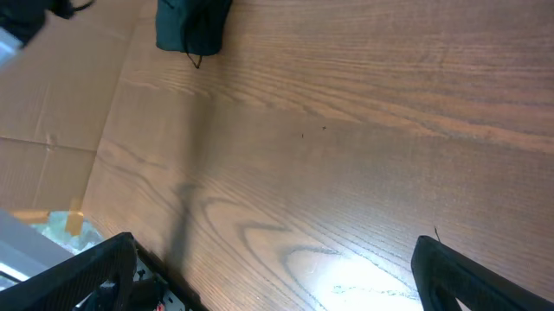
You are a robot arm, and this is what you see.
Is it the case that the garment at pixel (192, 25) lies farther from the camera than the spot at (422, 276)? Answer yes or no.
yes
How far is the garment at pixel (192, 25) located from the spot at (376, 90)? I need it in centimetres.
That's roughly 42.7 centimetres.
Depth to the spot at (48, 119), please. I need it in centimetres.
I'd say 82.3 centimetres.
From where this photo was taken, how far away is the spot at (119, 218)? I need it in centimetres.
Depth: 76.0 centimetres.
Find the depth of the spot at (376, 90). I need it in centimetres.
About 38.5 centimetres.
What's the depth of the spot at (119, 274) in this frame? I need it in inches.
Maybe 3.4 inches.
